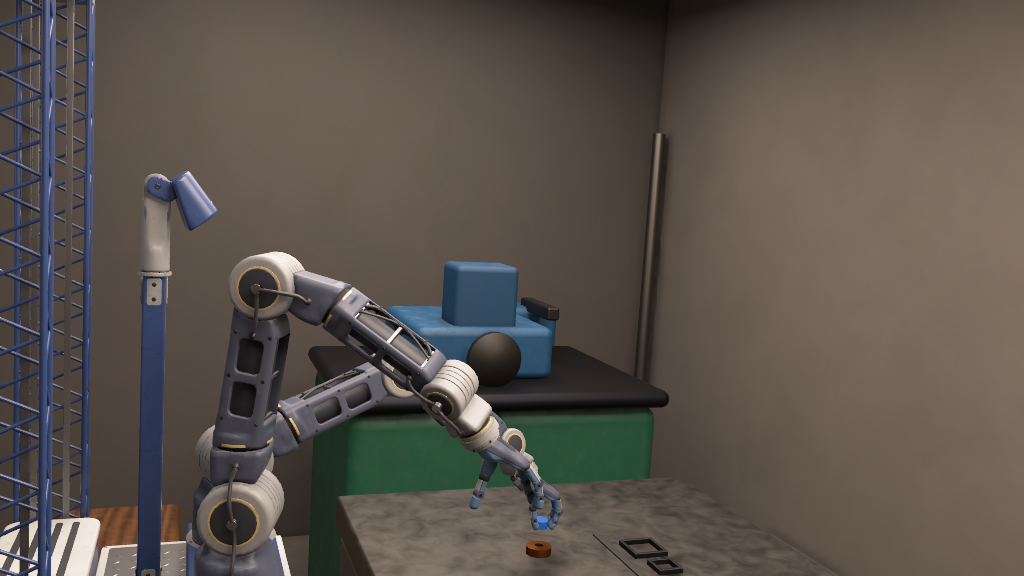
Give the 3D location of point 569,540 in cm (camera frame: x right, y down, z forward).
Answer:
(13.7, 60.1, 214.2)

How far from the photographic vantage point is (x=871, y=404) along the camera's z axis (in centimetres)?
297.9

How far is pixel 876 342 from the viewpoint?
2963 mm

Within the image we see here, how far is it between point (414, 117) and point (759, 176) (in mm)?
1496

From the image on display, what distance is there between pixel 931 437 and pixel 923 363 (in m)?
0.225

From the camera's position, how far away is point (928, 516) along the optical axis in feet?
8.993

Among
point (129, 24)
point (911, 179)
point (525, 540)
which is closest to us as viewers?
point (525, 540)

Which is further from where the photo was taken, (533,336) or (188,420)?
(188,420)

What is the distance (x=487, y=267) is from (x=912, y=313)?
1353 mm

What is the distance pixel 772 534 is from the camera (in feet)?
11.309

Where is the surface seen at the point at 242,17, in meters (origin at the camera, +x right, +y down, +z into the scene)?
(-1.100, -1.104, 3.675)

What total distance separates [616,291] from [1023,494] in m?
2.220

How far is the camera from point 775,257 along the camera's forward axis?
3482 millimetres

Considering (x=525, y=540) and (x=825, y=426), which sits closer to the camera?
(x=525, y=540)

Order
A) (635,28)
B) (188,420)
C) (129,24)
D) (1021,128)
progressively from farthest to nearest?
(635,28), (188,420), (129,24), (1021,128)

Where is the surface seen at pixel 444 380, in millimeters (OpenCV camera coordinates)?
(-101, 139, 1351)

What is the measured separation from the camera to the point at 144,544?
1.498 m

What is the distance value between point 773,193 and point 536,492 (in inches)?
93.93

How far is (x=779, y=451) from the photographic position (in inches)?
135.14

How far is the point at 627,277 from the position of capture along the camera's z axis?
4.413 m

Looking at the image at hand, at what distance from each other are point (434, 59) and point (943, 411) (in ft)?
8.138

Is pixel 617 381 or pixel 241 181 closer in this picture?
pixel 617 381

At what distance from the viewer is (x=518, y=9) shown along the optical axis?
4.059 m
